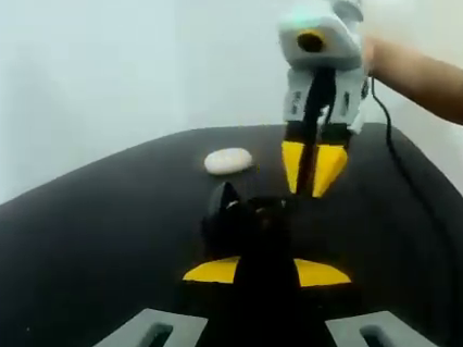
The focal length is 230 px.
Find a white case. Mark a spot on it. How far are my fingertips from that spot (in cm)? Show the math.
Where the fingertips would meet: pixel (261, 241), depth ≈ 12.4 cm
White case: pixel (228, 161), depth ≈ 29.1 cm
Ahead = object depth − fingertip depth = 29.1 − 12.4 = 16.7 cm
Right of the fingertips ≈ -4.5 cm
Down from the fingertips ≈ -3.9 cm
Distance = √(ahead² + right² + down²) = √(16.7² + (-4.5)² + (-3.9)²) = 17.7 cm
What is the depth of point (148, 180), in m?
0.305
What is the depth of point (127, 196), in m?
0.250
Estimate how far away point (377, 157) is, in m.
0.307
